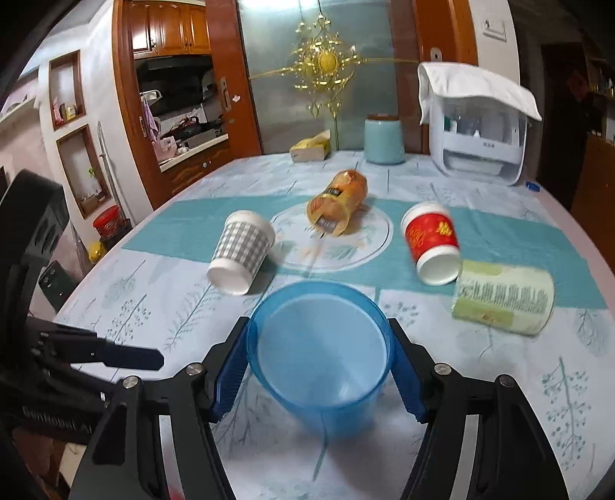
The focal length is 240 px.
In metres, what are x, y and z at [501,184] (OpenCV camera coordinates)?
(0.508, -0.223, 0.477)

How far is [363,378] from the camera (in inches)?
3.88

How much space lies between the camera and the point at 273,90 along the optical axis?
0.704m

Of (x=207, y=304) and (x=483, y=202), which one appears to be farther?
(x=483, y=202)

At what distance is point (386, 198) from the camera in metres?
0.445

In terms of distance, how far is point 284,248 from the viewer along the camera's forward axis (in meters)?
0.351

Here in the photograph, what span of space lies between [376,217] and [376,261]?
0.380 feet

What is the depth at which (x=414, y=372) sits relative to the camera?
80 mm

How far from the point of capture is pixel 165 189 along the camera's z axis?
1252 millimetres

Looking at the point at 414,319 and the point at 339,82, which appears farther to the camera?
the point at 339,82

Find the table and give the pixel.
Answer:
[538, 404]

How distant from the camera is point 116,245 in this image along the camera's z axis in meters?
0.474

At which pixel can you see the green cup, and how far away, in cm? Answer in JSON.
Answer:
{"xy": [504, 298], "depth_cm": 16.6}

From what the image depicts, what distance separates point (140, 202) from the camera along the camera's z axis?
1.287 meters

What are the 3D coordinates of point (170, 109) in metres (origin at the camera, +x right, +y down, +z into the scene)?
(-1.385, -1.459, 1.529)

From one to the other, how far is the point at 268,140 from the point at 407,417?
976mm

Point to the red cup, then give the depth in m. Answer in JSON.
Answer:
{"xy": [432, 240], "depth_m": 0.237}

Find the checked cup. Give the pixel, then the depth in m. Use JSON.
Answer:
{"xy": [240, 250], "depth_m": 0.266}

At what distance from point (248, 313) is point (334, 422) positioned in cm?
15.6

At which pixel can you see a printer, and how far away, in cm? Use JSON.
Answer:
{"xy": [477, 142], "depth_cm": 42.0}

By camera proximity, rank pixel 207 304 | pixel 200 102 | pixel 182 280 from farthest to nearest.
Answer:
1. pixel 200 102
2. pixel 182 280
3. pixel 207 304

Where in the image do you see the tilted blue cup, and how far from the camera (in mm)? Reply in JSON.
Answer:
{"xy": [321, 346], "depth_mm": 116}

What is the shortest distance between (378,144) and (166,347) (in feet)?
2.139
